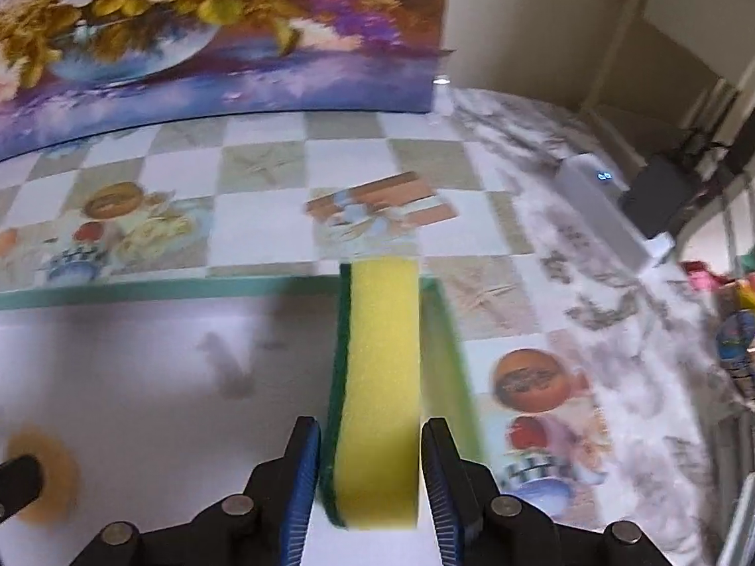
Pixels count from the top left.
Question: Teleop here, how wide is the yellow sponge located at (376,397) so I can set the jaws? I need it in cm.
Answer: 2.7 centimeters.

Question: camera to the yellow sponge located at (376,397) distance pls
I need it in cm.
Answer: 12.0 centimeters.

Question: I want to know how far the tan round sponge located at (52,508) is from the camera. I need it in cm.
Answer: 13.4 centimeters.

